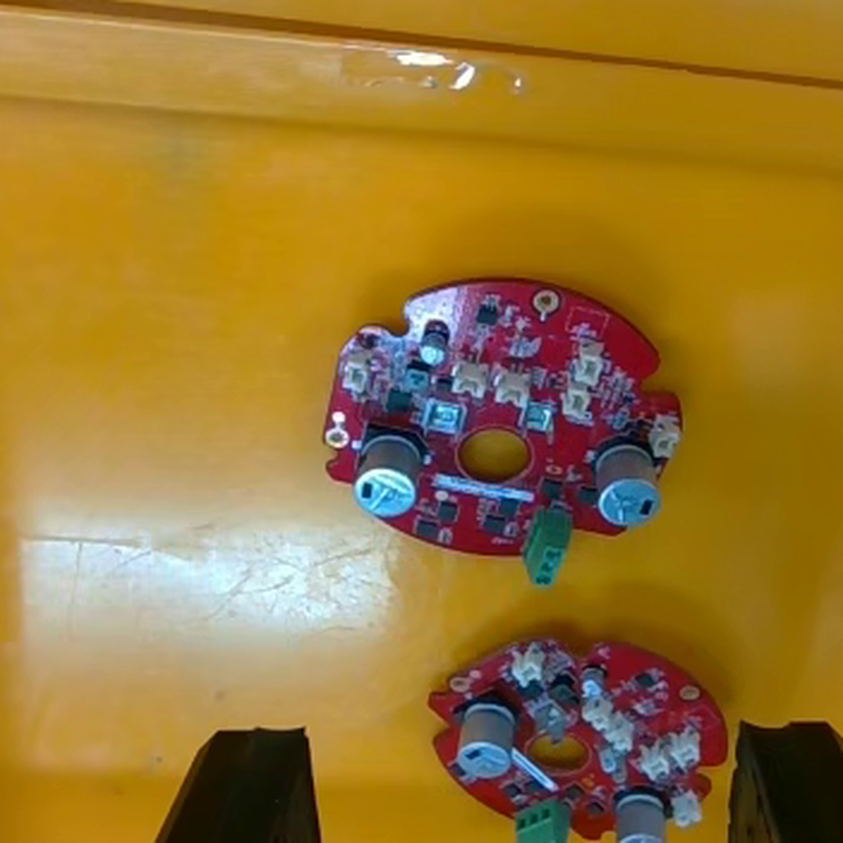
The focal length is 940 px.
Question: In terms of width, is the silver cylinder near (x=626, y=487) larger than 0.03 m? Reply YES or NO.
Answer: NO

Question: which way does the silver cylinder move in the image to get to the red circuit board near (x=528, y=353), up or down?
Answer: up

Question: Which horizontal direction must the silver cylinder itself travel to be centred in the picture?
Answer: left

